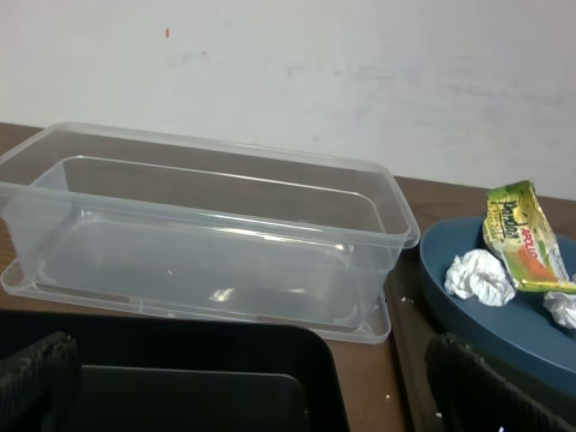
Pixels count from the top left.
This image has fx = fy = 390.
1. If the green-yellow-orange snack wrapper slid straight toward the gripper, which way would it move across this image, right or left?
left
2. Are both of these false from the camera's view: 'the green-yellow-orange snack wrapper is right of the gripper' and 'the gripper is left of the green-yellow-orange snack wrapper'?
no
